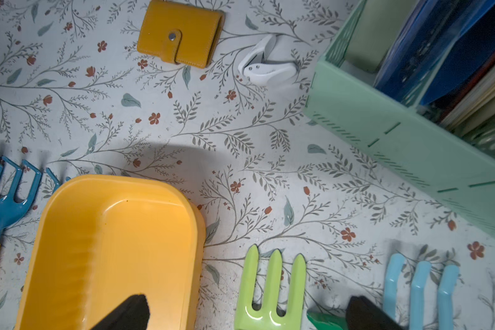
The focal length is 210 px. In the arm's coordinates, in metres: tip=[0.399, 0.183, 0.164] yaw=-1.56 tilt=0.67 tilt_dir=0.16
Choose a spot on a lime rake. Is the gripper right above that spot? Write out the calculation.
Lime rake: at (271, 314)
Going straight down, the gripper lands at: (266, 260)
Error right in the picture ≈ 0.005 m
Error up in the picture ≈ -0.053 m
Picture right, in the arm's axes = (cos(yaw), sin(yaw)) = (cos(-1.56), sin(-1.56)) = (0.011, -1.000)
Picture up, in the arm's axes = (-sin(yaw), cos(yaw)) = (1.000, 0.011)
Move = error right · picture right + error up · picture up = 0.005 · (0.011, -1.000) + (-0.053) · (1.000, 0.011) = (-0.053, -0.006) m
Target = tip + move = (0.399, 0.183) + (-0.053, -0.006) = (0.346, 0.177) m
Length of the move = √((-0.053)² + (-0.006)²) = 0.053 m
Lined up (within 0.02 m)? 0.053 ≥ 0.02, so no
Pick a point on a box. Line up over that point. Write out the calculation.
Box: at (113, 249)
Going straight down, the gripper lands at: (266, 260)
Error right in the picture ≈ -0.192 m
Error up in the picture ≈ 0.008 m
Picture right, in the arm's axes = (cos(yaw), sin(yaw)) = (cos(-1.56), sin(-1.56)) = (0.011, -1.000)
Picture up, in the arm's axes = (-sin(yaw), cos(yaw)) = (1.000, 0.011)
Move = error right · picture right + error up · picture up = -0.192 · (0.011, -1.000) + 0.008 · (1.000, 0.011) = (0.006, 0.192) m
Target = tip + move = (0.399, 0.183) + (0.006, 0.192) = (0.405, 0.375) m
Length of the move = √(0.006² + 0.192²) = 0.192 m
Already lined up (within 0.02 m)? 0.192 ≥ 0.02, so no
